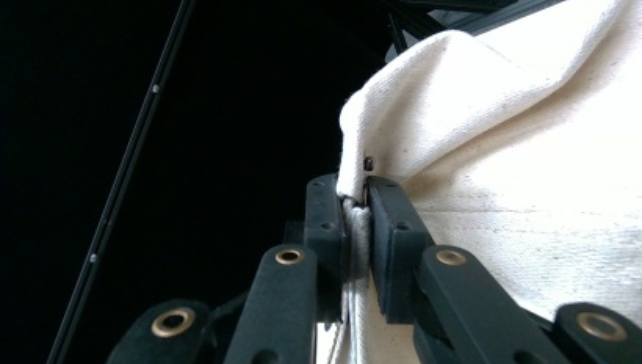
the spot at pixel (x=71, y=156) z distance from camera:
987 mm
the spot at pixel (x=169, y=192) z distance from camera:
1136 mm
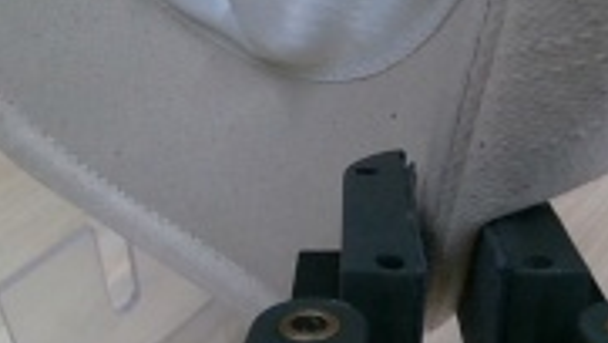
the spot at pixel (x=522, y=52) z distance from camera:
78 mm
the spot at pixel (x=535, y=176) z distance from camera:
90 mm
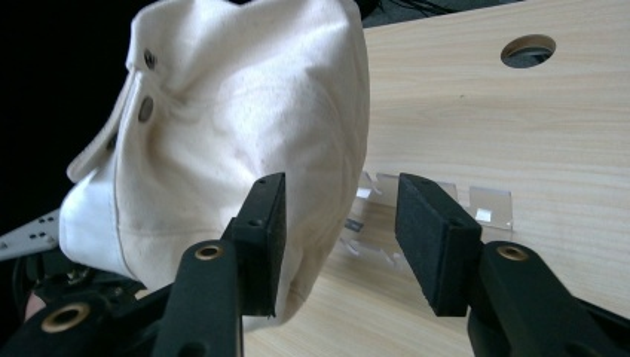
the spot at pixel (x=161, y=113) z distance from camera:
164 mm
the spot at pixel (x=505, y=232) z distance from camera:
269 mm
